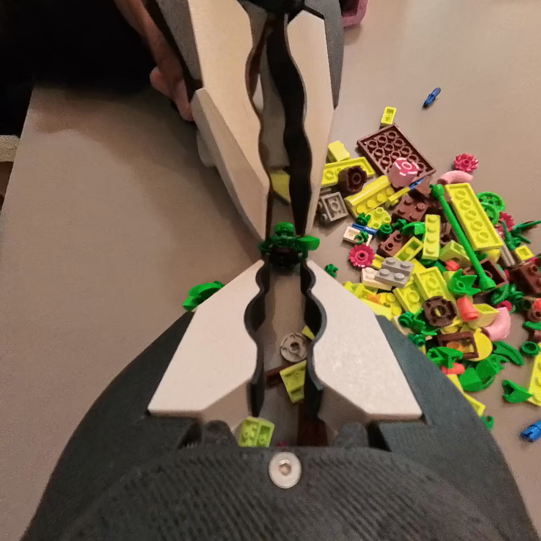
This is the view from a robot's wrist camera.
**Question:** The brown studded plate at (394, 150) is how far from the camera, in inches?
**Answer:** 7.4 inches

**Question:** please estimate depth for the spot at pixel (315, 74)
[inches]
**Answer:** 5.2 inches

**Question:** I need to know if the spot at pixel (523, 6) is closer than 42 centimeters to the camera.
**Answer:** yes

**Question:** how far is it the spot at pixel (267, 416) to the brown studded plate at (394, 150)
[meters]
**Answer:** 0.192 meters

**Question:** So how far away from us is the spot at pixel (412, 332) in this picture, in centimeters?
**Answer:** 13.1 centimeters

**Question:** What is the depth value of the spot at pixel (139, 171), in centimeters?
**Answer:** 20.5 centimeters

